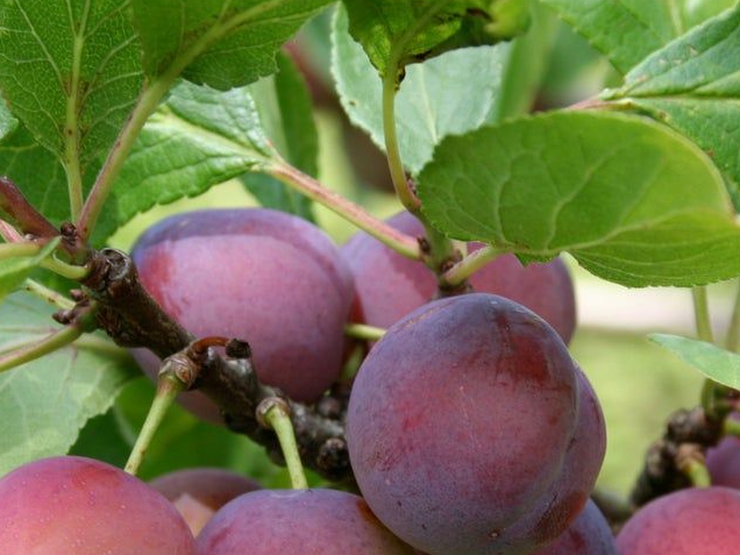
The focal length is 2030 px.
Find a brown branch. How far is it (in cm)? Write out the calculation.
Location: (214, 371)
Opposite edges: (89, 276), (348, 468)
Apparent size = √((348 − 89)² + (468 − 276)²) = 322 px
Physical size ≈ 5.0 cm
Depth = focal length × physical size / apparent size = 2030 × 5.0 / 322 = 31.5 cm
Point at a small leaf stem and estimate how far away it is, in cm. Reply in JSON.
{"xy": [2, 362], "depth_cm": 31.2}
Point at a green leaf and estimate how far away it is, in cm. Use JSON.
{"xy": [599, 199], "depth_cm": 26.8}
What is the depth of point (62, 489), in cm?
29.2
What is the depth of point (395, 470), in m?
0.293
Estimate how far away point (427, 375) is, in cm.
29.1
